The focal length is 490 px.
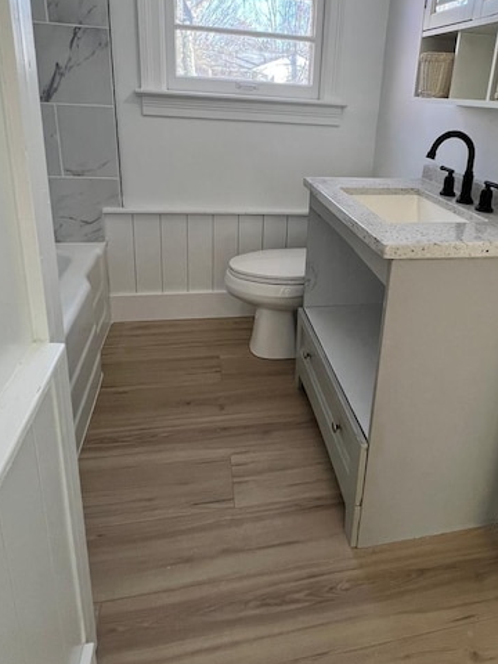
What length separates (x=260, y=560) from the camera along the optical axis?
56.9 inches

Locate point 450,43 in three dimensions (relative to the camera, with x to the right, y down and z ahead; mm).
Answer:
(703, -1011, 1493)

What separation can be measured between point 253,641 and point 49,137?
6.66 feet

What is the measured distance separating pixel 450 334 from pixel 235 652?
0.88m

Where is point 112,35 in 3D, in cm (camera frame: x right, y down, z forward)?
(-59, -129, 201)

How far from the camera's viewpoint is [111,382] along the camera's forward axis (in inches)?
85.8

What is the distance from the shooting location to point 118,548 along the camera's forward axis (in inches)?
59.3

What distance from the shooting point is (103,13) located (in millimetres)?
1958

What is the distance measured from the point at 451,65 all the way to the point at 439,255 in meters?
0.83

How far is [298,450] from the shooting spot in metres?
1.80

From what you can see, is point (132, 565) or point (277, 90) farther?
point (277, 90)

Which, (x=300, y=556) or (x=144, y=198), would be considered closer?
(x=300, y=556)

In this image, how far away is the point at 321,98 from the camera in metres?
2.21

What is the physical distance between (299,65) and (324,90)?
6.7 inches

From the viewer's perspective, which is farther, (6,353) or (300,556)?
(300,556)

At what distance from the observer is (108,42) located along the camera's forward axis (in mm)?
2010

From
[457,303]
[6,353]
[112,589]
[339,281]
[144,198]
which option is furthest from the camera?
[144,198]

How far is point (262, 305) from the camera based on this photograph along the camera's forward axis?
7.02 feet

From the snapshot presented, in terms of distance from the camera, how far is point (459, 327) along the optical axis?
3.78ft

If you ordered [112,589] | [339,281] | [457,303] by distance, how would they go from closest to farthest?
1. [457,303]
2. [112,589]
3. [339,281]

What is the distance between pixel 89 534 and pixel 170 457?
0.33 m

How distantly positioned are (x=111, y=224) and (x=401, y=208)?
1424mm

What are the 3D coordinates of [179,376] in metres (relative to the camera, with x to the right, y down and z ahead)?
(-0.28, 0.17, 2.20)
